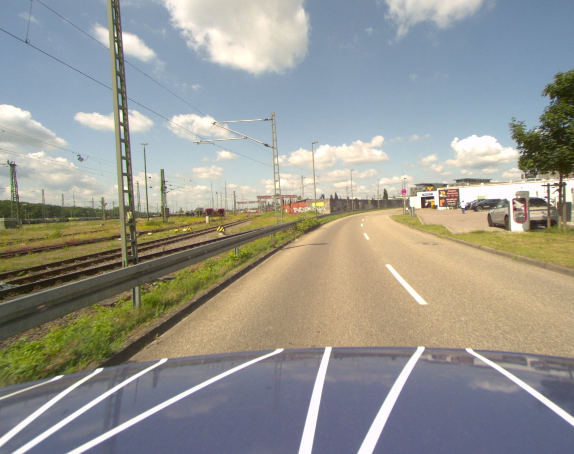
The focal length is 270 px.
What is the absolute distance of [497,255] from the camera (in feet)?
24.6

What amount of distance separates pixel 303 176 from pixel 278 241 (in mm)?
37350

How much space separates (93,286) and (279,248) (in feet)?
17.5

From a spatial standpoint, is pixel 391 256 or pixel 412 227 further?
pixel 412 227

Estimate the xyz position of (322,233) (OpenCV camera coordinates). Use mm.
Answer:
(2384, 395, 17341)

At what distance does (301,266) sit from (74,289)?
6.23m

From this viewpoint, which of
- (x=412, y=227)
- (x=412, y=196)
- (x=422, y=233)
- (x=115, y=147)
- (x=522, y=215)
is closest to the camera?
(x=115, y=147)

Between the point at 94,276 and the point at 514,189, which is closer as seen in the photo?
the point at 94,276

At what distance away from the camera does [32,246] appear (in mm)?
21703

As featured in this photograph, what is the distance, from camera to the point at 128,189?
7.27 m

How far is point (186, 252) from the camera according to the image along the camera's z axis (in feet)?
48.8

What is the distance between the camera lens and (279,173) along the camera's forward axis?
1681 centimetres

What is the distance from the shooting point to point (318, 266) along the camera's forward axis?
7.93 metres

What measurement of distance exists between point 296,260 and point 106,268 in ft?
24.5

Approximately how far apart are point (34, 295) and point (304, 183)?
140 feet

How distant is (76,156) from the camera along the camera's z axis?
73.6ft

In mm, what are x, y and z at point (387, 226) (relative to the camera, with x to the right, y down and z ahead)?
(8120, -8, 20951)

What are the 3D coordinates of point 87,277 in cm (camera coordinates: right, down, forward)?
(-614, 156, 990)

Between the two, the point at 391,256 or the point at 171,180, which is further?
the point at 171,180

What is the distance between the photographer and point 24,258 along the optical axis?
56.7 ft

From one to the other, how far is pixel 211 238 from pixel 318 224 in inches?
315

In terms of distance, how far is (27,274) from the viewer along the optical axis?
11158mm

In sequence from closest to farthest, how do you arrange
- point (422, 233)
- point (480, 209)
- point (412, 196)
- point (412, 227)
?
point (422, 233) < point (412, 227) < point (480, 209) < point (412, 196)
